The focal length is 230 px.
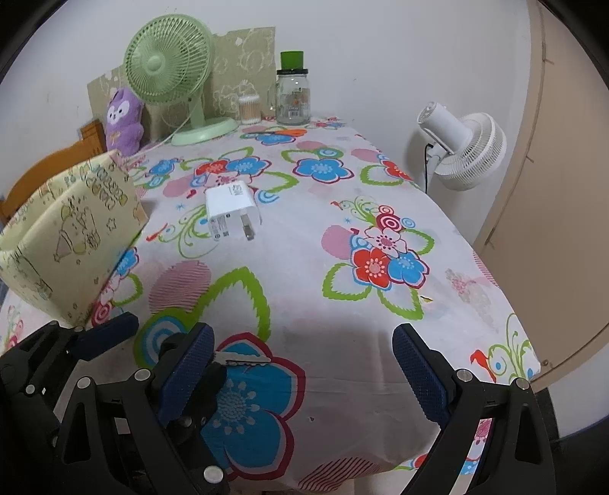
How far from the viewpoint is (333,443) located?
0.310 feet

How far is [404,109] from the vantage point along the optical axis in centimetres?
58.7

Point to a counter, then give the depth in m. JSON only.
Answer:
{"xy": [343, 297], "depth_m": 0.161}

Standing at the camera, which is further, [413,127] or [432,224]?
[413,127]

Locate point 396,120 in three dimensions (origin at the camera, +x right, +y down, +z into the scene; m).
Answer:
(0.304, -0.454, 0.617)

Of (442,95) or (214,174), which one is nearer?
(214,174)

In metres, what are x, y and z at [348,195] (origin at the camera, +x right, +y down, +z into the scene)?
(0.051, -0.073, 0.253)

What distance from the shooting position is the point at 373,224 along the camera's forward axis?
8.62 inches

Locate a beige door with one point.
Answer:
[552,171]

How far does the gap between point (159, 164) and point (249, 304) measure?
384 millimetres

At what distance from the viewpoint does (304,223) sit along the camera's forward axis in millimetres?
218

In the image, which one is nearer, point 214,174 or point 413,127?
point 214,174

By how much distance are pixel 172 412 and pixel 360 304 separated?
13.1cm

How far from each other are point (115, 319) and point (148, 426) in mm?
109

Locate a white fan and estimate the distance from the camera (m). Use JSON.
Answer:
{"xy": [464, 152], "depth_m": 0.485}

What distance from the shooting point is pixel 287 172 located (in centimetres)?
29.5

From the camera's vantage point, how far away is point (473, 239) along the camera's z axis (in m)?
1.069

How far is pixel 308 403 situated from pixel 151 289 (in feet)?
0.494

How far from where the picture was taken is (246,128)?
0.480 meters

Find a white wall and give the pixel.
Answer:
[381, 46]

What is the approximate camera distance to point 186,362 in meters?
0.080
